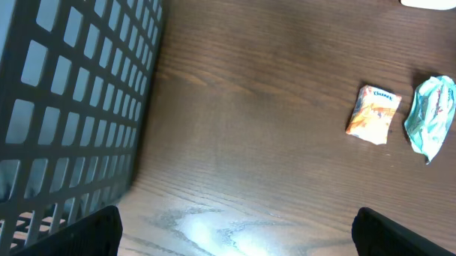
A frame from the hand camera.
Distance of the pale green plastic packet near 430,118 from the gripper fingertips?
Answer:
about 361 millimetres
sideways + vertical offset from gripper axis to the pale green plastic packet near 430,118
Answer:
right: 268 millimetres, then down: 53 millimetres
